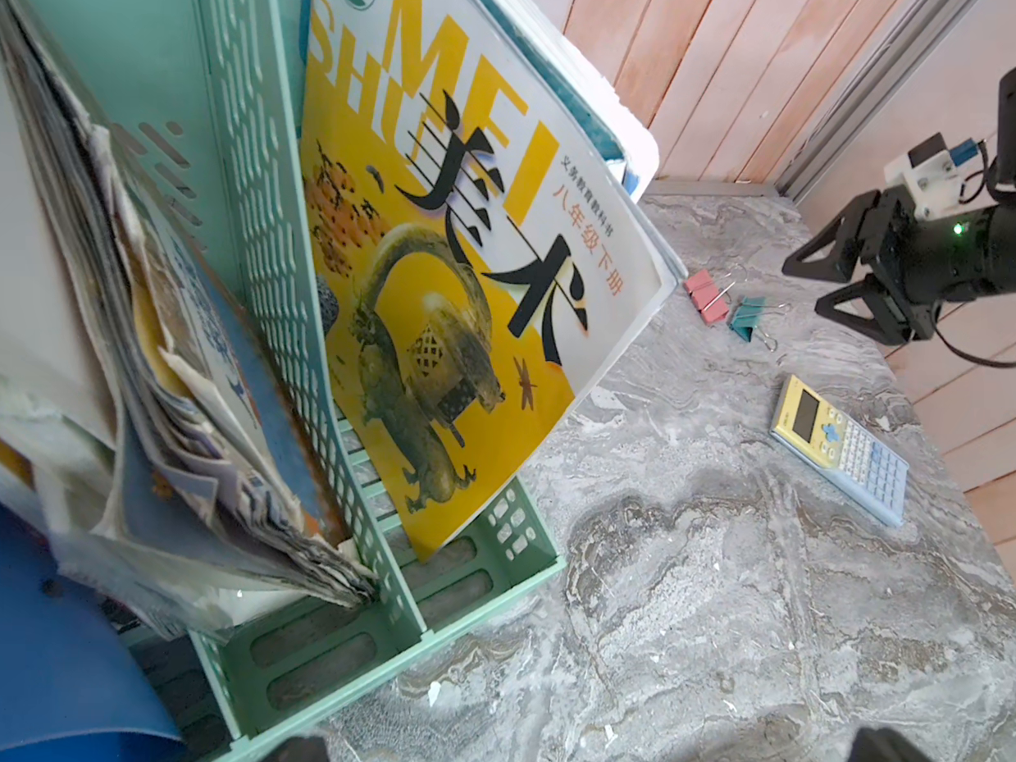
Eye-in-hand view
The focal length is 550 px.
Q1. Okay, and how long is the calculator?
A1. Around 0.164 m, longest side.

